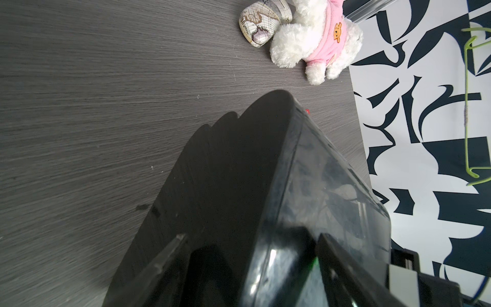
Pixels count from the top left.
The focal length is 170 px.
Question: Q: how far are the fingertips from the white plush toy at column 318, row 40? Use millimeters.
Answer: About 420 millimetres

